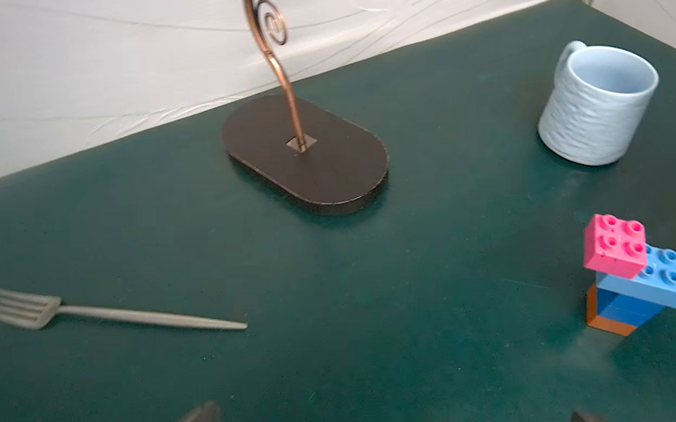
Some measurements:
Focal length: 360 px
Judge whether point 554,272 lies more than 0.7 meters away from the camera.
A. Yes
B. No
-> B
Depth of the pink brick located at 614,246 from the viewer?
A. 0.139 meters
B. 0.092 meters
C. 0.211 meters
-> C
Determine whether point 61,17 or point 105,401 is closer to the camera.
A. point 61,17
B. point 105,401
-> B
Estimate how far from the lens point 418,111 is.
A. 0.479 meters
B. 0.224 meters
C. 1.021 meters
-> A
